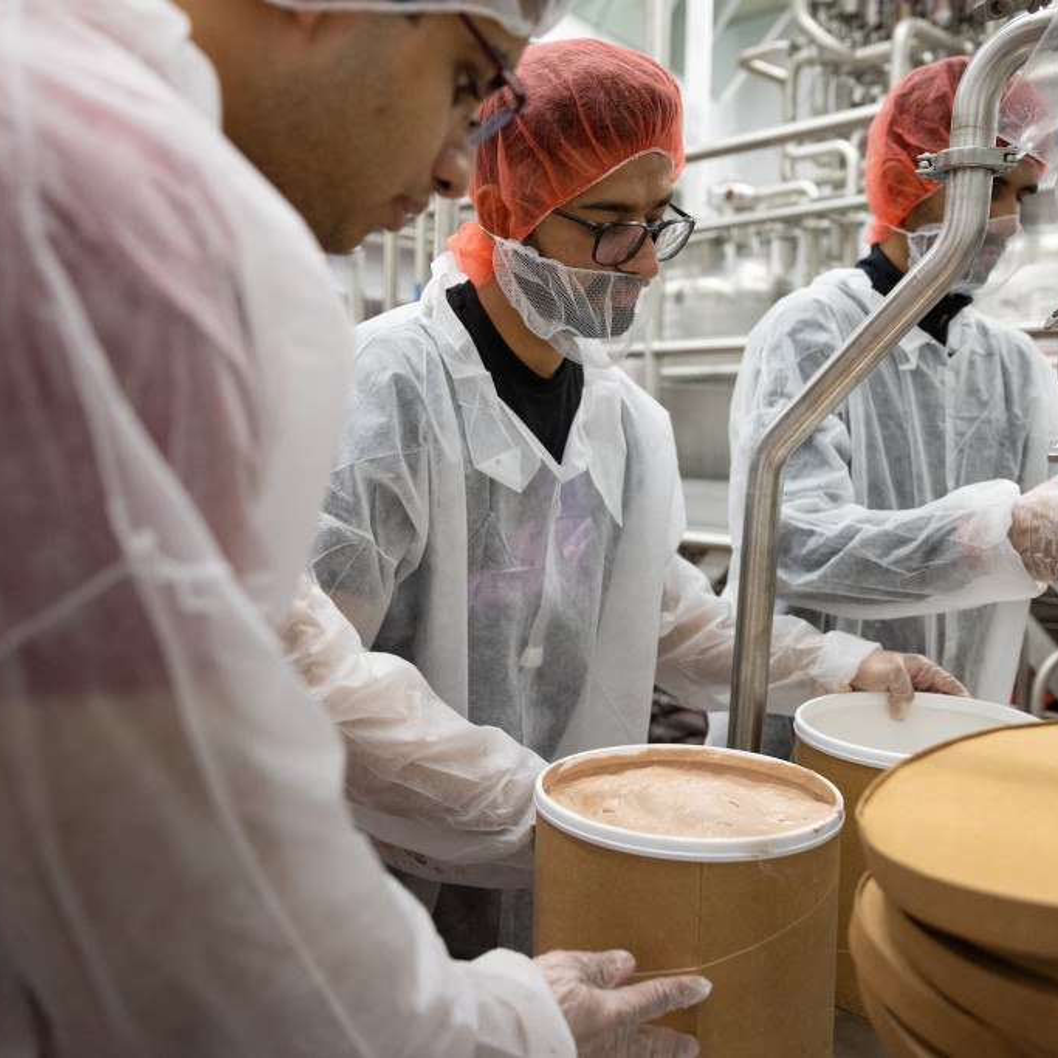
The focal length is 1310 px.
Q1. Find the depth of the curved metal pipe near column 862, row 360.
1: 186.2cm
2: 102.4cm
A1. 2

